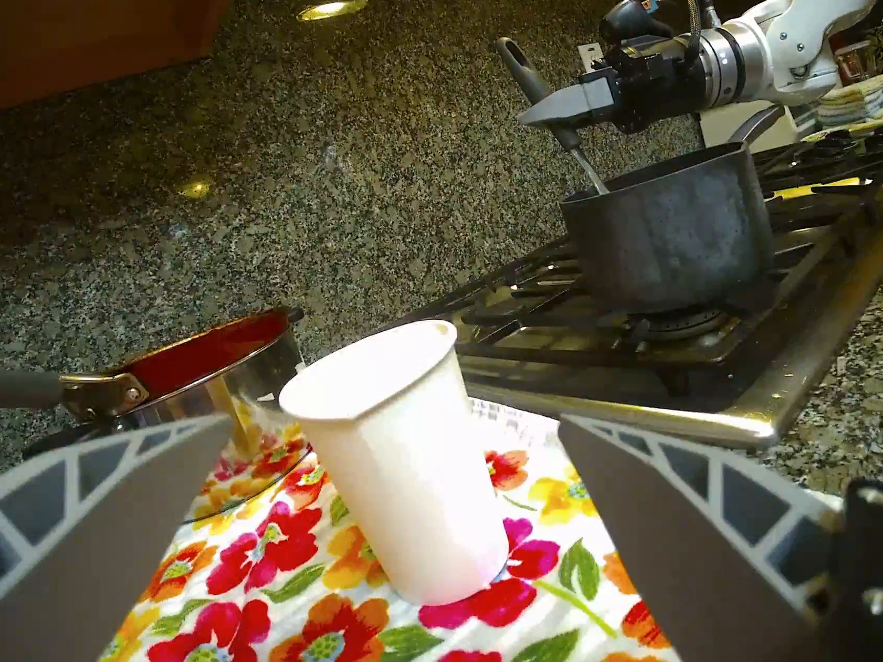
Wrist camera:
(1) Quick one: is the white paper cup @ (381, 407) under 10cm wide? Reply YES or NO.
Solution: YES
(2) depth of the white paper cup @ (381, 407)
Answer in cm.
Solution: ~18.2cm
